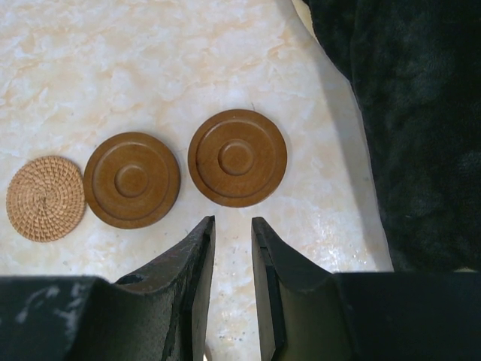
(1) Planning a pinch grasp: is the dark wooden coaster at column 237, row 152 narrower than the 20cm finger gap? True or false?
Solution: true
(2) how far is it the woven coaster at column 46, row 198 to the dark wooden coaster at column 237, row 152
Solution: roughly 22.7cm
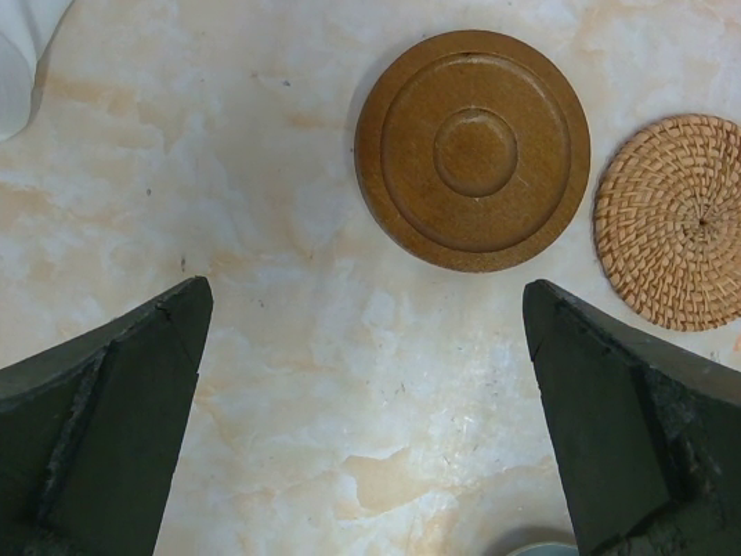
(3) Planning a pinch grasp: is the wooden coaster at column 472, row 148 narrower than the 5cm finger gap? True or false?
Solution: false
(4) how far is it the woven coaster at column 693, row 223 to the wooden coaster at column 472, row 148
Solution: roughly 11.9cm
